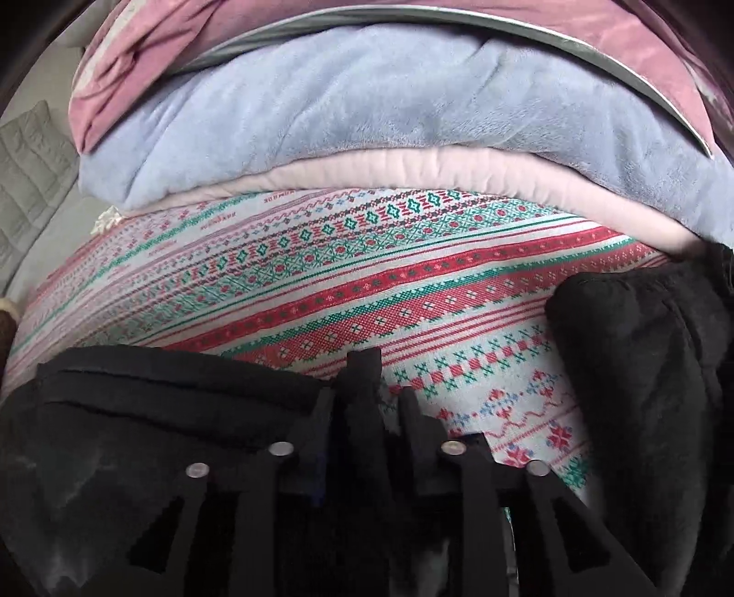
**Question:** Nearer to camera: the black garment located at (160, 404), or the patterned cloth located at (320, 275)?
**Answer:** The black garment

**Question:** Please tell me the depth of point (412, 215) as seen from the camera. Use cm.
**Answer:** 21.8 centimeters

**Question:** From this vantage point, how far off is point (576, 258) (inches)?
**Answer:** 7.2 inches

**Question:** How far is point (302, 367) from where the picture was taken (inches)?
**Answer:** 6.1 inches

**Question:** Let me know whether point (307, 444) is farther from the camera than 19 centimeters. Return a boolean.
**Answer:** False

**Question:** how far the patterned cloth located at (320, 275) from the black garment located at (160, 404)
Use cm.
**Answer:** 13.2 centimeters

